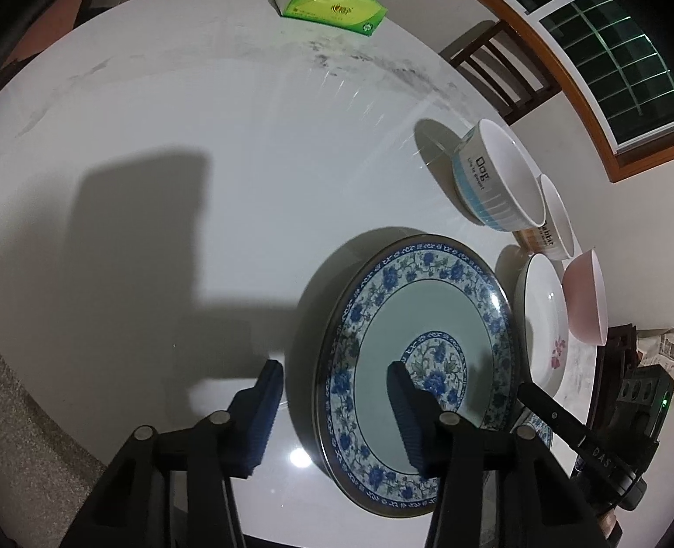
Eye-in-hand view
the spot at pixel [255, 174] camera distance:
15.1 cm
depth at the spot at pixel [443, 370]:
17.3 cm
camera depth of the spot at pixel [302, 252]:
15.3 cm
nearest to cam (the spot at pixel [340, 73]|the spot at pixel [427, 412]):
the spot at pixel [427, 412]
the spot at pixel [506, 171] vs the spot at pixel [484, 184] depth delta:
5.6 cm
